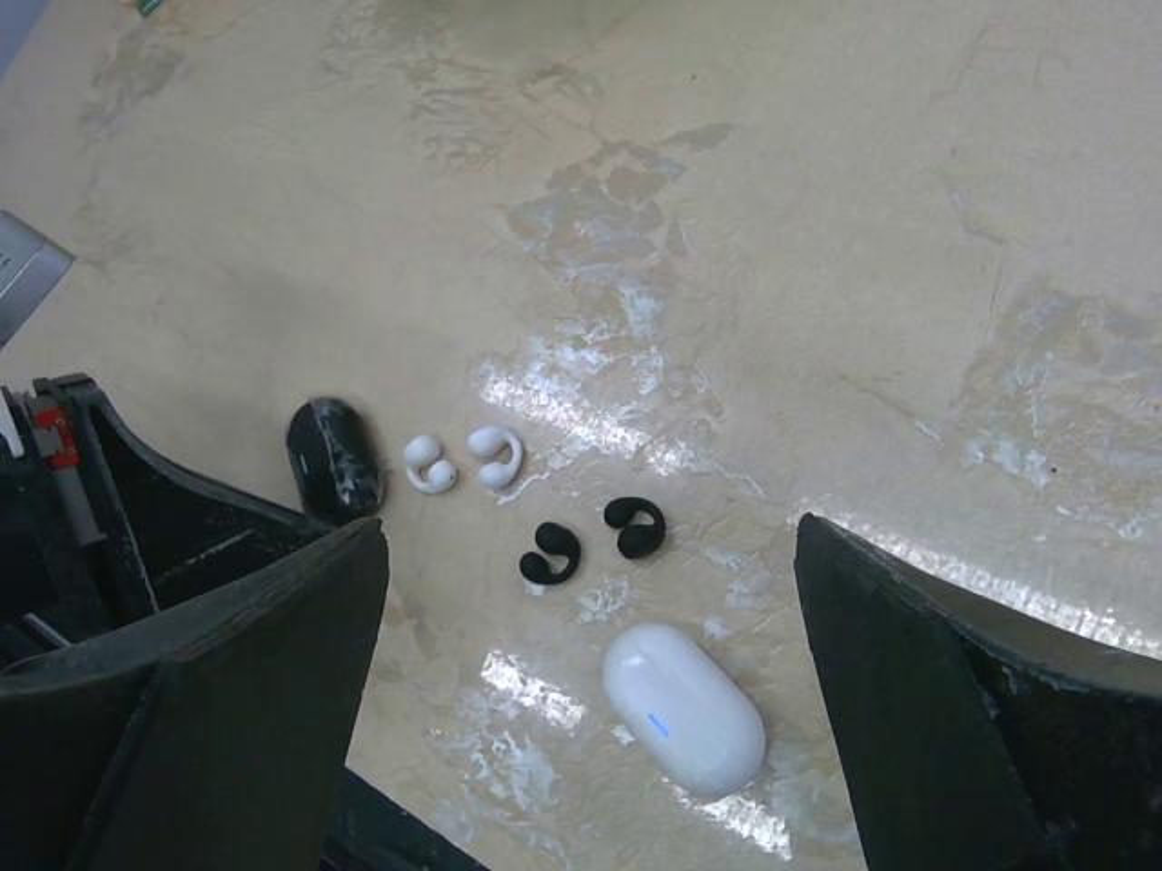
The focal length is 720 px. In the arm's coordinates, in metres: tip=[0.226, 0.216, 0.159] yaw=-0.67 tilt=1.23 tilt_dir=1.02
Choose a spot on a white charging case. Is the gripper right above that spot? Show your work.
White charging case: pixel (676, 699)
Going straight down, the gripper lands at: (710, 608)
Error right in the image ≈ -0.010 m
Error up in the image ≈ -0.034 m
Image right, in the arm's axes = (cos(yaw), sin(yaw)) = (cos(-0.67), sin(-0.67)) = (0.784, -0.621)
Image up, in the arm's axes = (-sin(yaw), cos(yaw)) = (0.621, 0.784)
Move = error right * image right + error up * image up = -0.010 * (0.784, -0.621) + (-0.034) * (0.621, 0.784) = (-0.029, -0.020) m
New position = tip + move = (0.226, 0.216) + (-0.029, -0.020) = (0.197, 0.196) m
Length of the move = sqrt((-0.029)^2 + (-0.020)^2) = 0.035 m
Lined up (within 0.02 m)? 0.035 >= 0.02, so no
